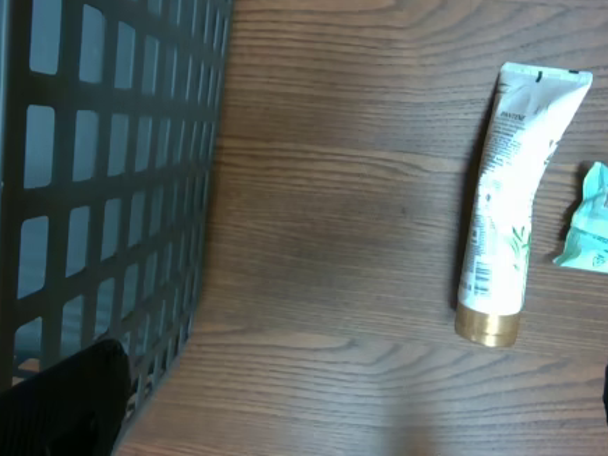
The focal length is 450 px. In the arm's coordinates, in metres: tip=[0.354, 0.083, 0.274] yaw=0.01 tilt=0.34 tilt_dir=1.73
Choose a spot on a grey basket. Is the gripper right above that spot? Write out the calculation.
Grey basket: at (66, 105)
Where the gripper would land: (377, 208)
Offset right in the image: about -0.100 m
Offset up in the image: about 0.060 m
Image right, in the arm's axes = (cos(yaw), sin(yaw)) = (cos(0.01), sin(0.01)) = (1.000, 0.010)
Image up, in the arm's axes = (-sin(yaw), cos(yaw)) = (-0.010, 1.000)
Move = offset right * image right + offset up * image up = -0.100 * (1.000, 0.010) + 0.060 * (-0.010, 1.000) = (-0.101, 0.059) m
Goal = tip + move = (0.354, 0.083) + (-0.101, 0.059) = (0.253, 0.142) m
Length of the move = sqrt((-0.101)^2 + 0.059^2) = 0.117 m
Lined up (within 0.02 m)? 0.117 >= 0.02, so no
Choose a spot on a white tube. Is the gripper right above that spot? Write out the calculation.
White tube: at (540, 94)
Where the gripper would land: (377, 208)
Offset right in the image: about 0.112 m
Offset up in the image: about 0.086 m
Image right, in the arm's axes = (cos(yaw), sin(yaw)) = (cos(0.01), sin(0.01)) = (1.000, 0.010)
Image up, in the arm's axes = (-sin(yaw), cos(yaw)) = (-0.010, 1.000)
Move = offset right * image right + offset up * image up = 0.112 * (1.000, 0.010) + 0.086 * (-0.010, 1.000) = (0.111, 0.087) m
Goal = tip + move = (0.354, 0.083) + (0.111, 0.087) = (0.465, 0.170) m
Length of the move = sqrt(0.111^2 + 0.087^2) = 0.141 m
Lined up (within 0.02 m)? 0.141 >= 0.02, so no
